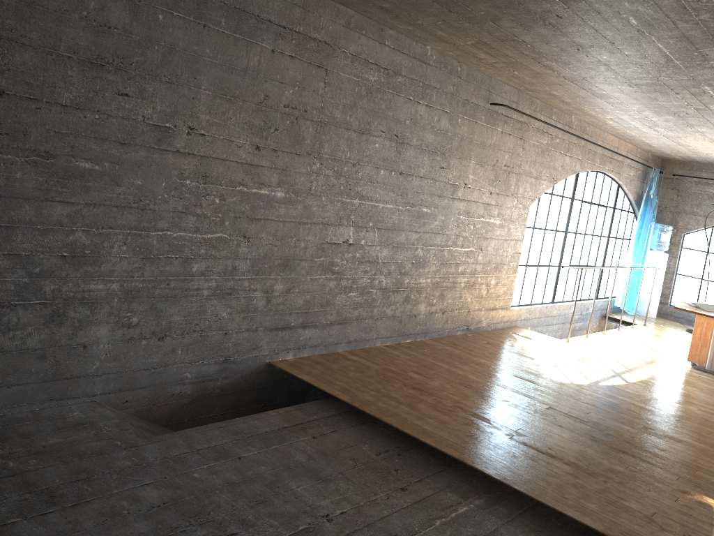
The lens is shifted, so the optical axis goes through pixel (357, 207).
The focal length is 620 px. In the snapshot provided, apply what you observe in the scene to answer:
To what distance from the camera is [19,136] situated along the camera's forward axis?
9.42 ft

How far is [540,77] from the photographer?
5.43 m

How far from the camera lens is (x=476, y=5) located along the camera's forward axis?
3723mm

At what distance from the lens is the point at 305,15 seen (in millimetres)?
4025

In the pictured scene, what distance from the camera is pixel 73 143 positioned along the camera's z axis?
3.06 meters

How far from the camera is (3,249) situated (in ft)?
9.52

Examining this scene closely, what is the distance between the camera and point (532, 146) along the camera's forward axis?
6645mm

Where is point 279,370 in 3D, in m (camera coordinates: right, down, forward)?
(-0.55, 1.16, 4.38)

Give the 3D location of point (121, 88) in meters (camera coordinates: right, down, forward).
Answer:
(-1.22, -0.62, 3.20)

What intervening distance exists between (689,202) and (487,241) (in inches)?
206

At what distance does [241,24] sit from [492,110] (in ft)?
9.89

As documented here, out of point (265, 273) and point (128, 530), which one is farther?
point (265, 273)

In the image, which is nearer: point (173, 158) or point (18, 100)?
point (18, 100)

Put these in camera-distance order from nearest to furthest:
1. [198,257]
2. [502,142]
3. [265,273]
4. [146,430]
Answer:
[146,430] < [198,257] < [265,273] < [502,142]

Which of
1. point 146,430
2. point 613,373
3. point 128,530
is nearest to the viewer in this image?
point 128,530

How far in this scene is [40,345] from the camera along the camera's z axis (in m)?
3.10

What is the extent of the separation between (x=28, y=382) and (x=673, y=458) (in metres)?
3.73

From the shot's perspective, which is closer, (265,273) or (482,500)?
(482,500)

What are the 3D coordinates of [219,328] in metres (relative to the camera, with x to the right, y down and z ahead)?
(-0.87, 0.77, 3.93)

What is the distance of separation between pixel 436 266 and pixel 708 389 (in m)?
2.79

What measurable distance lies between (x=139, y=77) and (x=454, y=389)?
9.65ft

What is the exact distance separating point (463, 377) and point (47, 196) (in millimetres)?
3191

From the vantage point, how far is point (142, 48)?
3244mm
